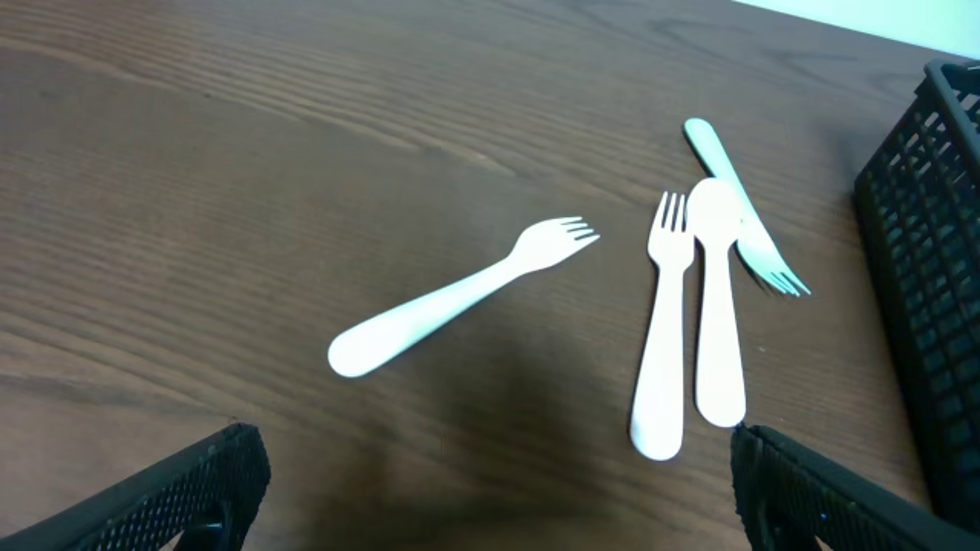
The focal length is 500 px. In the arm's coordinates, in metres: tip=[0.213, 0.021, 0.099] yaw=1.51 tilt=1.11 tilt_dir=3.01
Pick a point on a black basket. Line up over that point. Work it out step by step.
Black basket: pixel (916, 193)
Where the gripper would land: (445, 547)
Offset right in the picture ≈ 0.246 m
Offset up in the picture ≈ 0.171 m
Picture right, in the arm's axes = (cos(yaw), sin(yaw)) = (cos(1.51), sin(1.51)) = (0.061, 0.998)
Picture up, in the arm's axes = (-sin(yaw), cos(yaw)) = (-0.998, 0.061)
Move = offset right * picture right + offset up * picture up = 0.246 * (0.061, 0.998) + 0.171 * (-0.998, 0.061) = (-0.156, 0.256) m
Target = tip + move = (0.213, 0.021) + (-0.156, 0.256) = (0.057, 0.277) m
Distance to move = sqrt((-0.156)^2 + 0.256^2) = 0.300 m
Lined up before moving (within 0.02 m)? 0.300 >= 0.02, so no
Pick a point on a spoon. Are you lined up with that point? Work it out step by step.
Spoon: pixel (712, 204)
Where the gripper would land: (445, 547)
Offset right in the picture ≈ 0.151 m
Offset up in the picture ≈ 0.189 m
Picture right, in the arm's axes = (cos(yaw), sin(yaw)) = (cos(1.51), sin(1.51)) = (0.061, 0.998)
Picture up, in the arm's axes = (-sin(yaw), cos(yaw)) = (-0.998, 0.061)
Move = offset right * picture right + offset up * picture up = 0.151 * (0.061, 0.998) + 0.189 * (-0.998, 0.061) = (-0.179, 0.162) m
Target = tip + move = (0.213, 0.021) + (-0.179, 0.162) = (0.034, 0.183) m
Distance to move = sqrt((-0.179)^2 + 0.162^2) = 0.241 m
Lined up (within 0.02 m)? 0.241 >= 0.02, so no
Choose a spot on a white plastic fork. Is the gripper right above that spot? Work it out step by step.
White plastic fork: pixel (556, 238)
Where the gripper would land: (445, 547)
Offset right in the picture ≈ 0.050 m
Offset up in the picture ≈ 0.149 m
Picture right, in the arm's axes = (cos(yaw), sin(yaw)) = (cos(1.51), sin(1.51)) = (0.061, 0.998)
Picture up, in the arm's axes = (-sin(yaw), cos(yaw)) = (-0.998, 0.061)
Move = offset right * picture right + offset up * picture up = 0.050 * (0.061, 0.998) + 0.149 * (-0.998, 0.061) = (-0.146, 0.059) m
Target = tip + move = (0.213, 0.021) + (-0.146, 0.059) = (0.067, 0.080) m
Distance to move = sqrt((-0.146)^2 + 0.059^2) = 0.157 m
Lined up (within 0.02 m)? 0.157 >= 0.02, so no
